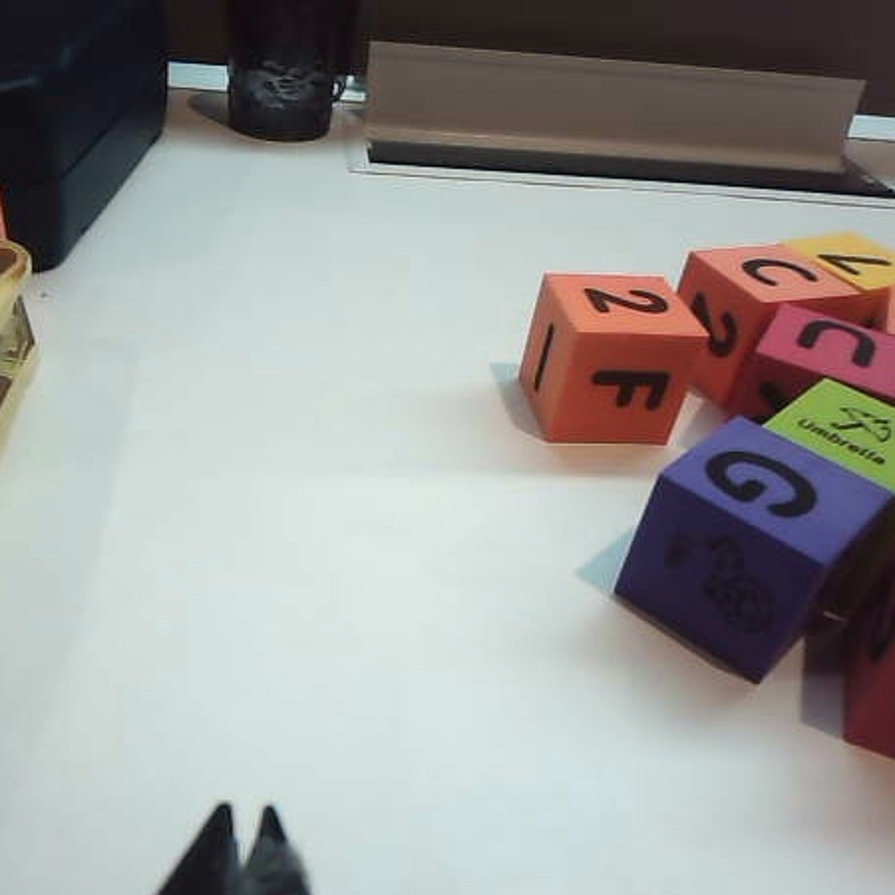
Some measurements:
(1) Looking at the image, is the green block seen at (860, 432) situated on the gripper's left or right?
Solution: Right
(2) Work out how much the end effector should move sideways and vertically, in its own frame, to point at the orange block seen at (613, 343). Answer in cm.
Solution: 11 cm to the right / 4 cm down
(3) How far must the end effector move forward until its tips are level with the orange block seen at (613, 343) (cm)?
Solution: 26 cm
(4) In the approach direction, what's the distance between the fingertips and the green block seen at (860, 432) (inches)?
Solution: 8 in
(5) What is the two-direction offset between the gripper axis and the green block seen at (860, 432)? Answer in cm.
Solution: 18 cm to the right / 5 cm down
